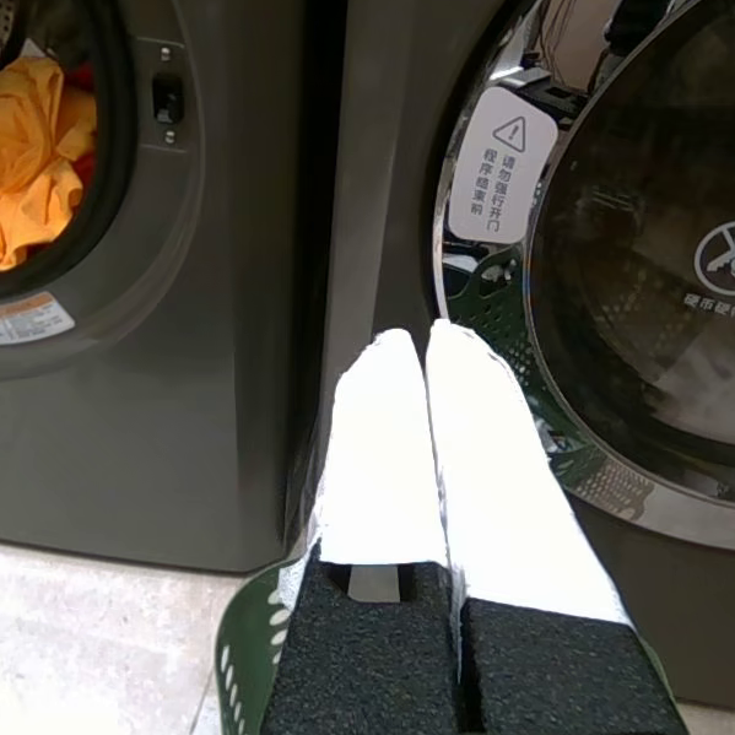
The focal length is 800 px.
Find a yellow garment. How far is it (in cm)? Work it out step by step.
Position in the image: (28, 128)
Edge pixels: (8, 269), (33, 57)
Apparent span = √((33 − 8)² + (269 − 57)²) = 213 px
True span ≈ 20.2 cm
Depth = focal length × true span ÷ apparent span = 800 × 20.2 ÷ 213 = 75.9 cm
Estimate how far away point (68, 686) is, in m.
0.829
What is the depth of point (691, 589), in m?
0.705
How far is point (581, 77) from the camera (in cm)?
43.9
